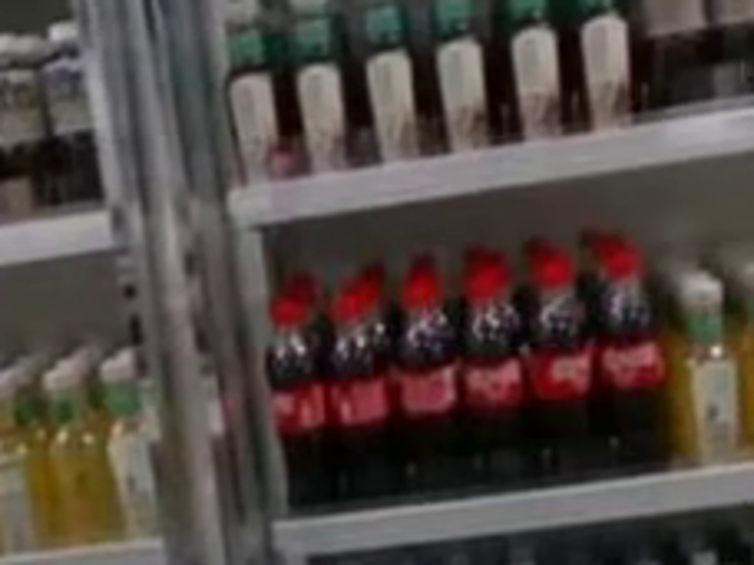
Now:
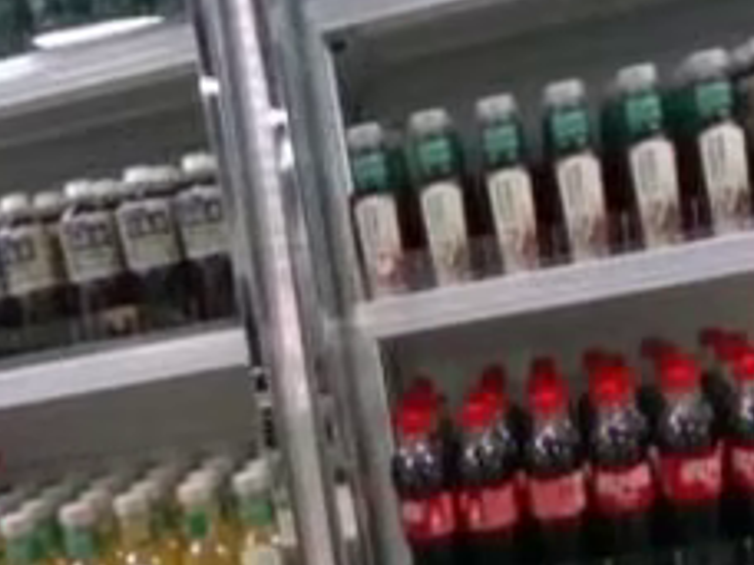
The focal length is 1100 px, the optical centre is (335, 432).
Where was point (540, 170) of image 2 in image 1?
[422, 55]
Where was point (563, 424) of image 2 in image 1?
[438, 319]
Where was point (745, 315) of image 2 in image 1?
[621, 214]
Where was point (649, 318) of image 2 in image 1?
[526, 215]
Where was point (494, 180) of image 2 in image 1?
[374, 64]
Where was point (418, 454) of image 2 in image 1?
[290, 345]
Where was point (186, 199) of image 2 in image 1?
[53, 72]
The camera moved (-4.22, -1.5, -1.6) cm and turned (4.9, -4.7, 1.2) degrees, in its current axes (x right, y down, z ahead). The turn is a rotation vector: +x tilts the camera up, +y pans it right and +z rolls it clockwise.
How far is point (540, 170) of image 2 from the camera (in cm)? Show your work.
In image 1: (422, 55)
Lens distortion: small
Without the rotation = (422, 55) rotated by (-4.9, 4.7, -1.2) degrees = (503, 152)
Shift in x = 503 - 540 = -37 px
Pixels from centre = 503 - 335 = 168 px
Depth = (focal length * move right - pixels from centre * move ahead) / shift = (1100 * (-4.22) - 168 * (-1.6)) / (-37) = (-4642 - (-268.8)) / (-37) = -4373.2 / (-37) = 118.2 cm
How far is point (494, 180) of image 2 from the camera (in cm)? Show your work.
In image 1: (374, 64)
Lens distortion: small
Without the rotation = (374, 64) rotated by (-4.9, 4.7, -1.2) degrees = (456, 162)
Shift in x = 456 - 494 = -38 px
Pixels from centre = 456 - 335 = 121 px
Depth = (focal length * move right - pixels from centre * move ahead) / shift = (1100 * (-4.22) - 121 * (-1.6)) / (-38) = (-4642 - (-193.6)) / (-38) = -4448.4 / (-38) = 117.1 cm
